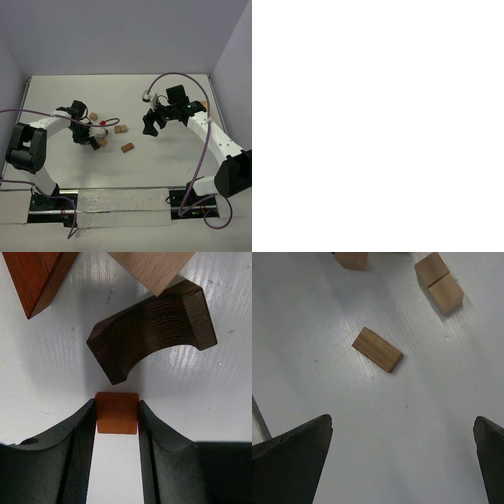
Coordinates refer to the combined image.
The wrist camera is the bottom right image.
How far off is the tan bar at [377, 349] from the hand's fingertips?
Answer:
Looks like 17.6 centimeters.
